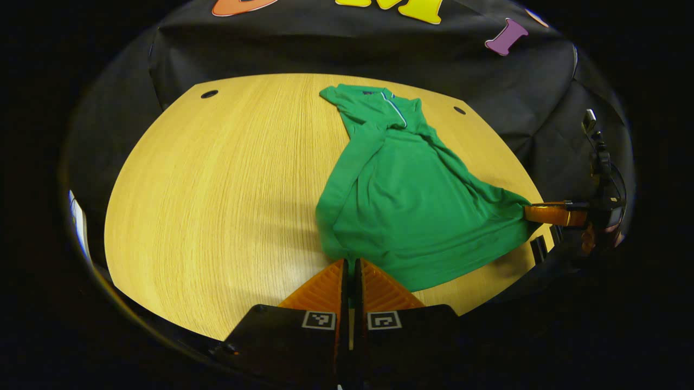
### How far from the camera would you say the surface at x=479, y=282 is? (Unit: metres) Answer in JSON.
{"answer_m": 0.155}

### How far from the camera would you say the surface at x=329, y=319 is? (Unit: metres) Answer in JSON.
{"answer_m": 0.061}

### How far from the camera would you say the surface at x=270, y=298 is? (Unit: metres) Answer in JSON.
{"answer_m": 0.125}

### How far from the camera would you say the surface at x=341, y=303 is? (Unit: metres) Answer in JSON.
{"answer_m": 0.080}

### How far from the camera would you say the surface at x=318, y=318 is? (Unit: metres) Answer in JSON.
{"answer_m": 0.061}

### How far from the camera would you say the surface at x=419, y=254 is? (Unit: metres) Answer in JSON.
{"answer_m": 0.162}

